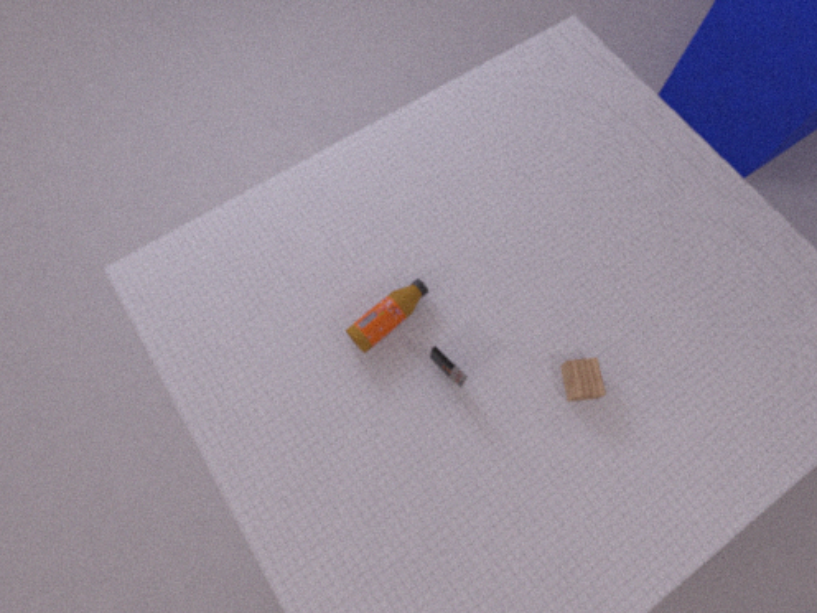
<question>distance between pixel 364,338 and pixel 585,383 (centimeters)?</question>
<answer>34.6 centimetres.</answer>
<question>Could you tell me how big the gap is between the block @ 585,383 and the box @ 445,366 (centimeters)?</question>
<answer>15.9 centimetres.</answer>
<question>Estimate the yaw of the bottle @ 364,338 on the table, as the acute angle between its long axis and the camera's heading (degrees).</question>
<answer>49 degrees.</answer>
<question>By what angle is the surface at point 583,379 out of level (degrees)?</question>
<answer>0 degrees.</answer>
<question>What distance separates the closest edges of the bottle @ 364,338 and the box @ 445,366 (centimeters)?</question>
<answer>7.0 centimetres.</answer>
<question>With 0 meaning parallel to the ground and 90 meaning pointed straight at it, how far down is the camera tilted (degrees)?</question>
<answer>69 degrees.</answer>
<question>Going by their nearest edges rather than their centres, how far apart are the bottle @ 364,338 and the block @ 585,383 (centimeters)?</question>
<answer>24.4 centimetres.</answer>
